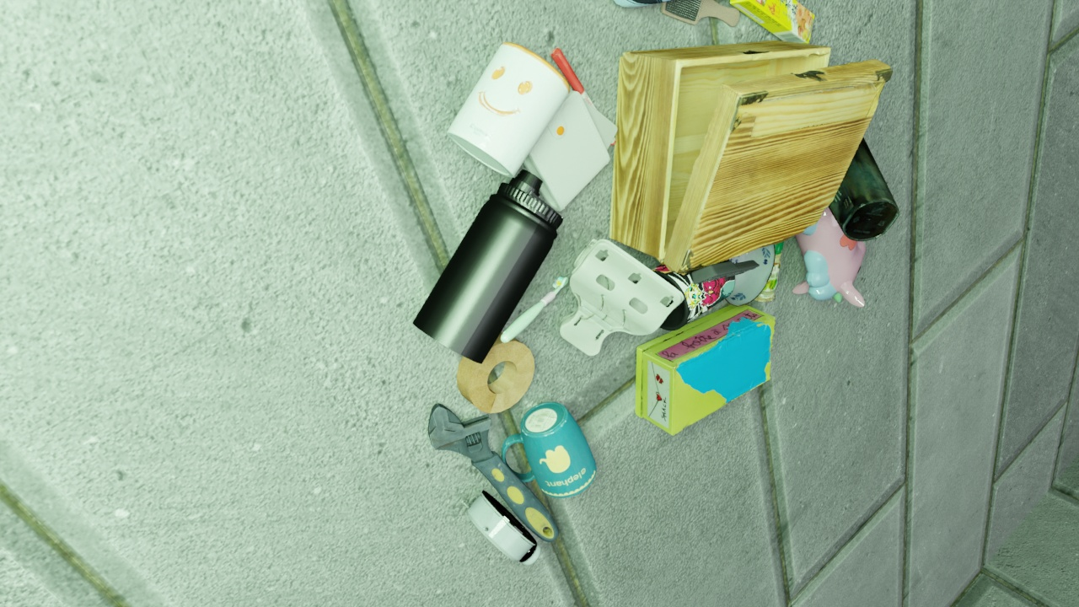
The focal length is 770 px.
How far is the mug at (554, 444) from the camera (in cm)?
99.3
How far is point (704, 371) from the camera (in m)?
1.097
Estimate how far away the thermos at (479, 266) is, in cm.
82.4
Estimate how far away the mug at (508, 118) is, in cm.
76.9
